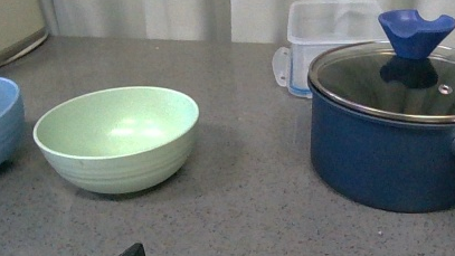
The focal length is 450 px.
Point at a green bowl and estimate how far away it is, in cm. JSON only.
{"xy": [116, 140], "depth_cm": 43.3}
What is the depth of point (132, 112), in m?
0.440
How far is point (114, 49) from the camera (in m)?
0.716
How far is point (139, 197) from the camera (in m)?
0.377
